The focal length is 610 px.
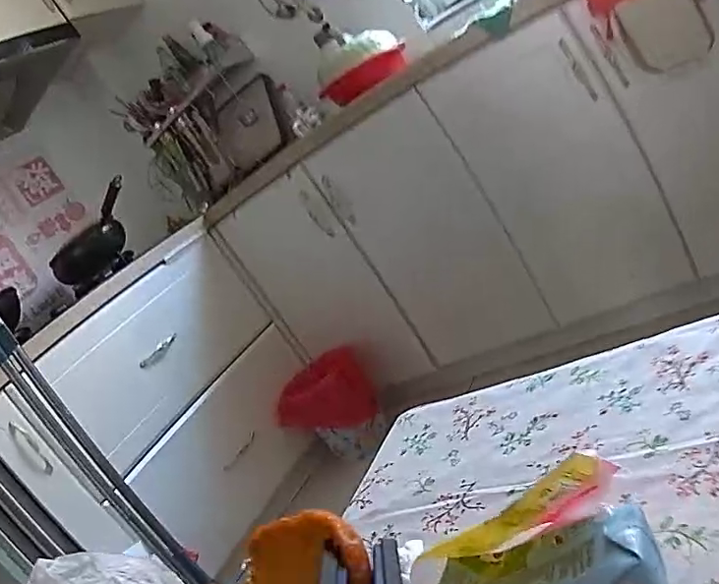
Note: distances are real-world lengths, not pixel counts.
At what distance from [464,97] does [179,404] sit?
3.237 feet

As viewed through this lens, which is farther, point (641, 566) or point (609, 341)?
point (609, 341)

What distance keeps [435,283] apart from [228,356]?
584mm

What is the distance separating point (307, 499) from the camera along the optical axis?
5.097ft

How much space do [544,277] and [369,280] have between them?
459mm

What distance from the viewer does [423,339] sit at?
1.62 metres

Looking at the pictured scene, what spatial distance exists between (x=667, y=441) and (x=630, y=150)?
96.1 cm

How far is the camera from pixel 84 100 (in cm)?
217.1

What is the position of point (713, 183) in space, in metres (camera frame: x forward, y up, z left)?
(1.101, 0.260, -0.730)

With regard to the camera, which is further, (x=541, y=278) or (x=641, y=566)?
(x=541, y=278)

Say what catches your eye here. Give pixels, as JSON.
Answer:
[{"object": "curved orange peel", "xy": [283, 570]}]

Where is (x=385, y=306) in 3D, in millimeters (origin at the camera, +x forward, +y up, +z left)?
(1619, -38, -68)

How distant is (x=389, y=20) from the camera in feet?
5.78

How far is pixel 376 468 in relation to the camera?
560mm

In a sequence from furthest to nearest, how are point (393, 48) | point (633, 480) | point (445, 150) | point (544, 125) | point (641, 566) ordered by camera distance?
point (393, 48)
point (445, 150)
point (544, 125)
point (633, 480)
point (641, 566)

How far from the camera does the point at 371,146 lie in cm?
141.6

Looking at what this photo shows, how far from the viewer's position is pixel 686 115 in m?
1.07

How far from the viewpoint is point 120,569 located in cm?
20.6
